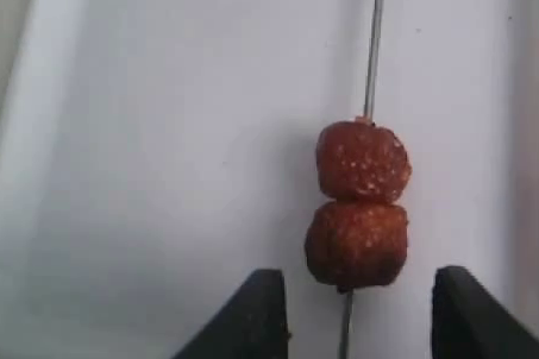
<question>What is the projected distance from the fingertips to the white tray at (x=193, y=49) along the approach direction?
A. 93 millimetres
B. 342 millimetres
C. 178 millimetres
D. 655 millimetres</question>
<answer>A</answer>
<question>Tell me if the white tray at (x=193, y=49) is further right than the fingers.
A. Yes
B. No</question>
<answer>B</answer>
